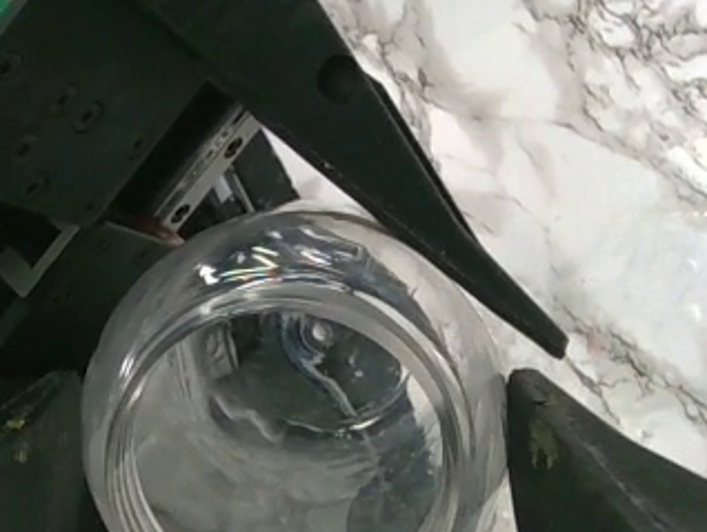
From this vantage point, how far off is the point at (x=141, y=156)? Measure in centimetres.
16.0 cm
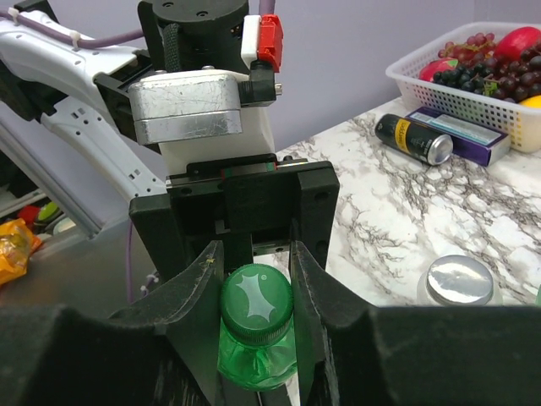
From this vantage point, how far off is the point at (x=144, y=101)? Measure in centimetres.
12.2 cm
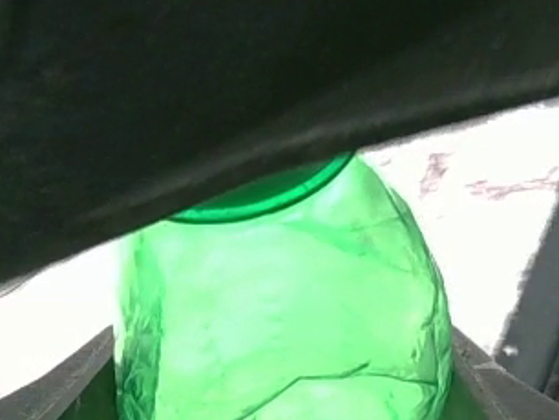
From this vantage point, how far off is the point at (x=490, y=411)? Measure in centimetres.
9.1 cm
